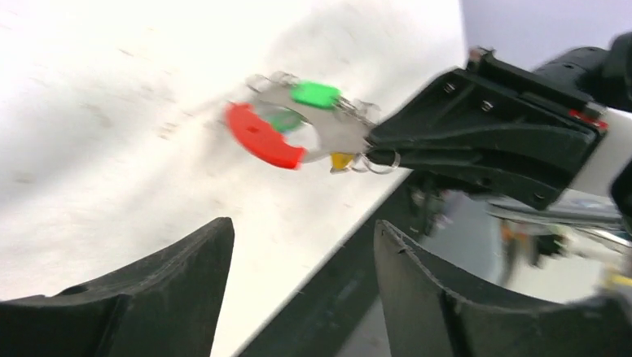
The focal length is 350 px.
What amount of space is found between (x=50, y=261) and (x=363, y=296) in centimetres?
38.8

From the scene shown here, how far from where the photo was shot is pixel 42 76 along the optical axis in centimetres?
22.3

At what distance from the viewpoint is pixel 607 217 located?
715 millimetres

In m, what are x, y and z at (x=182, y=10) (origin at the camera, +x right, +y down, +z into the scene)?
(-0.108, -0.136, 0.286)

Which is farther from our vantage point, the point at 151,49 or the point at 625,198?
the point at 151,49

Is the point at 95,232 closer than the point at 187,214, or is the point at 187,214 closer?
the point at 95,232

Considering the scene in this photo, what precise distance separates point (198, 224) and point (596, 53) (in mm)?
346

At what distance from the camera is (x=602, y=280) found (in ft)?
8.632

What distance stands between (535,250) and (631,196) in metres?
1.444

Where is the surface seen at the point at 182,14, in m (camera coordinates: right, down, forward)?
(-0.108, -0.133, 0.286)

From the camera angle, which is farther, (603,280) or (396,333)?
(603,280)

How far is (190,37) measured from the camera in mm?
293

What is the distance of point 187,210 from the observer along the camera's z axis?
302 millimetres

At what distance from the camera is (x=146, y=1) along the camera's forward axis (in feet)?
0.870

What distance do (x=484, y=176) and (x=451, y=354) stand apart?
0.621 ft

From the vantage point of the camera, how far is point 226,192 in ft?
1.080

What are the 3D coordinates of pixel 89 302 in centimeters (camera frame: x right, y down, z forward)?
(-3.9, 2.1, 5.9)

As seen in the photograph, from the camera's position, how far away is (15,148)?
0.707 ft

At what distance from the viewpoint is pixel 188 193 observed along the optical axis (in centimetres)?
30.2

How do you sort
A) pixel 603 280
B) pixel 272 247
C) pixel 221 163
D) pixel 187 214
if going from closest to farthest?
pixel 187 214, pixel 221 163, pixel 272 247, pixel 603 280

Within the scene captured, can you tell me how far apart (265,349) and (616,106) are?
0.377 m

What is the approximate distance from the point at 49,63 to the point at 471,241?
2.773 ft

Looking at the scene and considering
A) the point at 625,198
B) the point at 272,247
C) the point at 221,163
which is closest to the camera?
the point at 625,198
